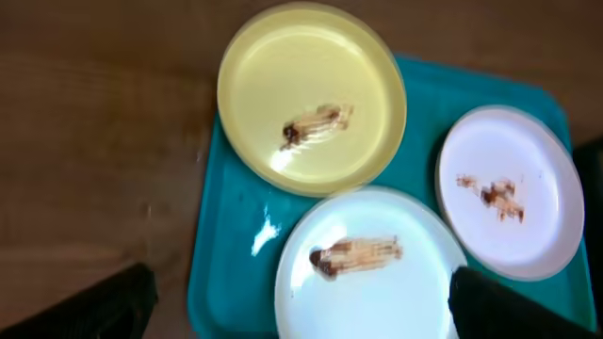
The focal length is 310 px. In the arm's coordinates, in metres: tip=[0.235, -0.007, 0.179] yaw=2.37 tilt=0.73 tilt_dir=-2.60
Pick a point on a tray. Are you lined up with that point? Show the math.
Tray: at (252, 213)
Where the gripper would land if lowered vertically: (254, 257)
Error right in the image: about -0.004 m
Error up in the image: about 0.039 m
Image right, in the arm's axes = (cos(yaw), sin(yaw)) = (cos(2.37), sin(2.37)) = (-0.717, 0.697)
Image up, in the arm's axes = (-sin(yaw), cos(yaw)) = (-0.697, -0.717)
Move = error right * image right + error up * image up = -0.004 * (-0.717, 0.697) + 0.039 * (-0.697, -0.717) = (-0.024, -0.031) m
Target = tip + move = (0.235, -0.007) + (-0.024, -0.031) = (0.211, -0.038) m
Distance to move = sqrt((-0.024)^2 + (-0.031)^2) = 0.039 m
Lined up (within 0.02 m)? 0.039 >= 0.02, so no
